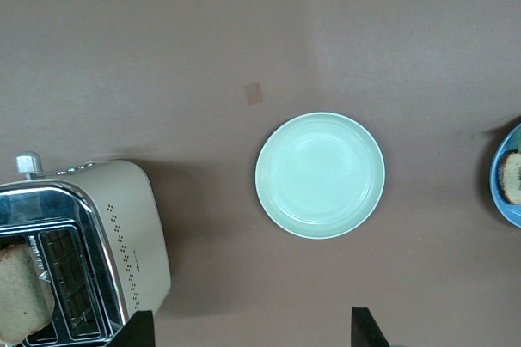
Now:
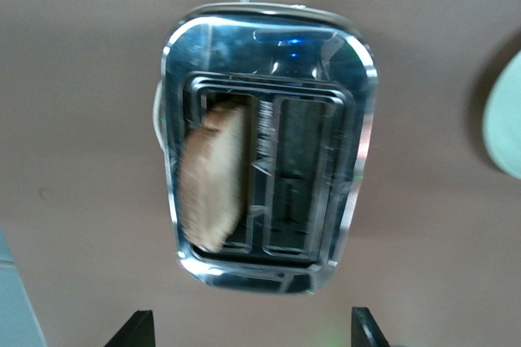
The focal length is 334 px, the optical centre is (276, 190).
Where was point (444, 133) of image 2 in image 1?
[247, 217]
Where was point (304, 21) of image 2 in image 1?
[35, 187]
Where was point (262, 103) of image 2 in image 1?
[29, 238]
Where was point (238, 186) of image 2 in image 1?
[36, 294]
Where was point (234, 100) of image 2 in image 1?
[18, 239]
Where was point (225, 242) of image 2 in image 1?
[42, 338]
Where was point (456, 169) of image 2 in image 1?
[269, 242]
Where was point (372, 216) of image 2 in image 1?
[223, 294]
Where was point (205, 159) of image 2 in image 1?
out of view
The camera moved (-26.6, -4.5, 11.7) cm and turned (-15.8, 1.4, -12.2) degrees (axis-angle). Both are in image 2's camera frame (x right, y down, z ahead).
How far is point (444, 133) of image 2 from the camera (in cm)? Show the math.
Match in image 1: (247, 217)
Lens distortion: small
With the camera's turn undone = (247, 217) rotated by (15.8, -1.4, 12.2) degrees = (243, 117)
Parallax in x = 243 − 444 = -201 px
Pixels from centre = 243 − 276 = -33 px
Depth = (focal length × move right − pixels from centre × move ahead) ÷ parallax = (334 × (-26.6) − (-33) × 11.7) ÷ (-201) = (-8884.4 − (-386.1)) ÷ (-201) = -8498.3 ÷ (-201) = 42.3 cm
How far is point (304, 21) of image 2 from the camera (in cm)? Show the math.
Match in image 1: (35, 187)
Lens distortion: small
With the camera's turn undone = (35, 187) rotated by (15.8, -1.4, 12.2) degrees = (23, 34)
Parallax in x = 23 − 304 = -281 px
Pixels from centre = 23 − 276 = -253 px
Depth = (focal length × move right − pixels from centre × move ahead) ÷ parallax = (334 × (-26.6) − (-253) × 11.7) ÷ (-281) = (-8884.4 − (-2960.1)) ÷ (-281) = -5924.3 ÷ (-281) = 21.1 cm
